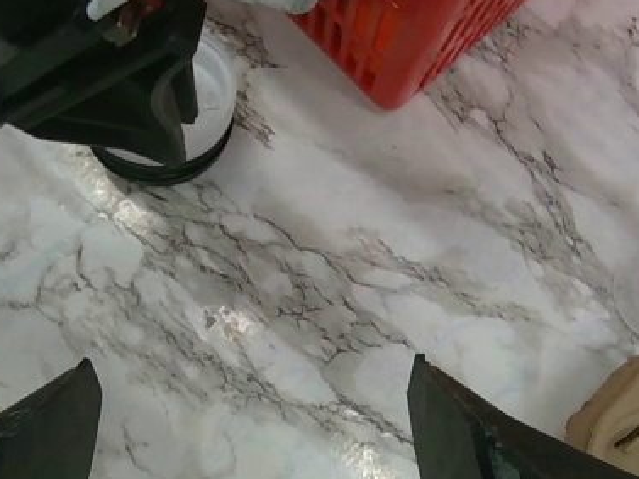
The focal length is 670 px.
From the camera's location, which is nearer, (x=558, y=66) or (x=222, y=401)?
(x=222, y=401)

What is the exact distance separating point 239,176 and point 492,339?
18.5 centimetres

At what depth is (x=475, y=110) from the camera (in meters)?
0.45

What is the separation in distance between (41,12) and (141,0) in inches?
1.47

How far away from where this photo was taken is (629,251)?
42.7 centimetres

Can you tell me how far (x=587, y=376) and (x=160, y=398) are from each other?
0.26m

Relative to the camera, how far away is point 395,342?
400 mm

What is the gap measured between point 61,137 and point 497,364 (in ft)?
0.90

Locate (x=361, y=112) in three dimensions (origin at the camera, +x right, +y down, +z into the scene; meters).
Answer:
(0.027, -0.081, 0.441)

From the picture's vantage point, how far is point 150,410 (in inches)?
14.86

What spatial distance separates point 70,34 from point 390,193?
25.8 centimetres

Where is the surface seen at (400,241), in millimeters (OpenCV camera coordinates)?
(50, 2, 418)

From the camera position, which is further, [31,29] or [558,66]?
[558,66]

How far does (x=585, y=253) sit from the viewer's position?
0.42 metres

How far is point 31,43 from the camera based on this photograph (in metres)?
0.21

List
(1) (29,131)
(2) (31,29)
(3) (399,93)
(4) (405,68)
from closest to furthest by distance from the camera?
(2) (31,29) < (1) (29,131) < (4) (405,68) < (3) (399,93)

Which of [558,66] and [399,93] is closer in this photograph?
[399,93]

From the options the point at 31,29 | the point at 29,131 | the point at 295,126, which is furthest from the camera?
the point at 295,126

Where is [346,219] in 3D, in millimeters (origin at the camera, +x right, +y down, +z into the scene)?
(16, -12, 420)

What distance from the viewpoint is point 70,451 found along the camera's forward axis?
0.410ft

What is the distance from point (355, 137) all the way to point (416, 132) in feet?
0.13

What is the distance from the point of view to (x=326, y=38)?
1.362 ft

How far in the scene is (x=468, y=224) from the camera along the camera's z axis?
42.5cm
